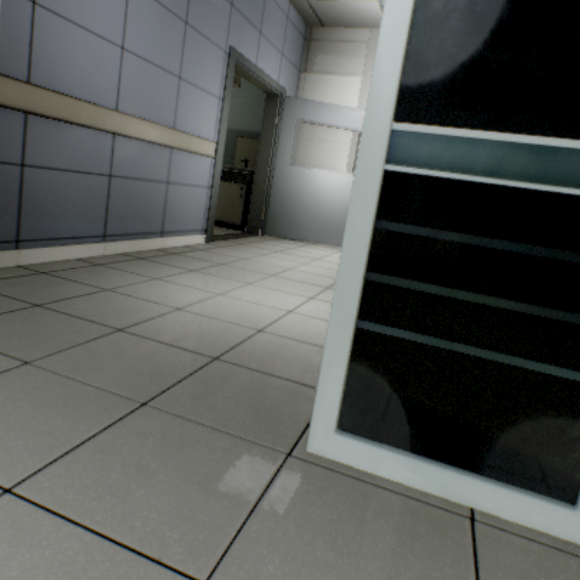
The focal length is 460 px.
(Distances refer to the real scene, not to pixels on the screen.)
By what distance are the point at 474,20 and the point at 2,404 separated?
65.9 inches

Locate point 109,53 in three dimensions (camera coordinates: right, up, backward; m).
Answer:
(-1.34, 1.76, -3.25)

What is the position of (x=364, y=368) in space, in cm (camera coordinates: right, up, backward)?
(21, -22, -134)

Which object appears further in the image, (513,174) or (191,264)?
(191,264)

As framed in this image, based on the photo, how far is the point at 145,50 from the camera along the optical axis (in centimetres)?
360

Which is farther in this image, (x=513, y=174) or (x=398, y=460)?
(x=398, y=460)

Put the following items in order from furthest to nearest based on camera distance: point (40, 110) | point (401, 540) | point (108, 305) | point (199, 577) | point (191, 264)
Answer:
point (191, 264) → point (40, 110) → point (108, 305) → point (401, 540) → point (199, 577)

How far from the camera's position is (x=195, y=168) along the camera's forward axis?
474 centimetres

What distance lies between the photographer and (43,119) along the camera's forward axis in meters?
2.87

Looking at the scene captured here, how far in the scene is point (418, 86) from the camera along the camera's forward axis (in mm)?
1168

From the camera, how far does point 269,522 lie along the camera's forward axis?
1.09m

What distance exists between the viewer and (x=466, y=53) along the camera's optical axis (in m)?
1.12

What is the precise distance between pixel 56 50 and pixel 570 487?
3.43 metres

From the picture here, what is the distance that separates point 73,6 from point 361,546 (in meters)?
3.42

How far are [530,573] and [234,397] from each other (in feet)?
3.16

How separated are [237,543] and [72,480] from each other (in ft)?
1.39

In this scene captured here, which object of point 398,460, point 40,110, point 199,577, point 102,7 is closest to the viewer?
point 199,577

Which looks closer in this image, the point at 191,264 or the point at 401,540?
the point at 401,540

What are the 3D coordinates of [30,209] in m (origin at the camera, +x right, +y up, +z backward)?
(-1.71, 0.53, -2.95)

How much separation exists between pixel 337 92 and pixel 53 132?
5018mm

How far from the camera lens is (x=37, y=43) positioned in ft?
8.84

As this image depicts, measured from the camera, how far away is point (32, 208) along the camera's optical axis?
2960 mm

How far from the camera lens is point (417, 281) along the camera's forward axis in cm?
124
